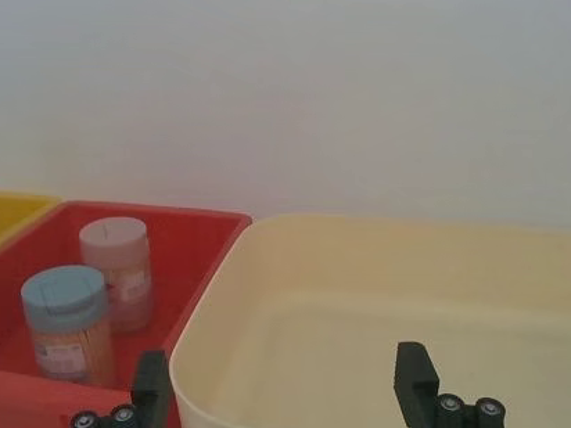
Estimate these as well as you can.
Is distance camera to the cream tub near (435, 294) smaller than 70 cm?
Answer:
yes
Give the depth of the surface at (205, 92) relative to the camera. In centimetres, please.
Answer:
From the lens, the surface at (205, 92) is about 49.0 cm away.
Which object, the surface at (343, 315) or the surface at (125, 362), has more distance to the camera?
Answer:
Given the surface at (343, 315) and the surface at (125, 362), the farther one from the lens is the surface at (343, 315).
